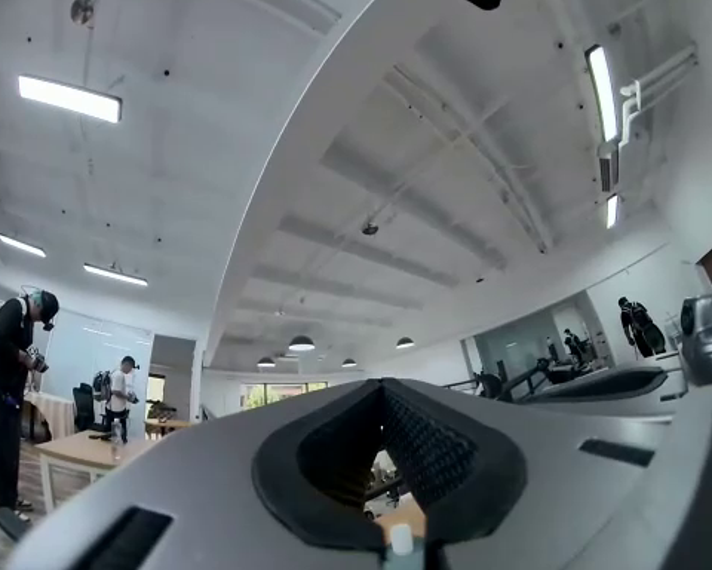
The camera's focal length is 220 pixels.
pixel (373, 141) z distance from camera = 229 cm
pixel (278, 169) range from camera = 97 cm
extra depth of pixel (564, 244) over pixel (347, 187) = 106 cm
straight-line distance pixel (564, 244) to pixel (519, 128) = 388 cm
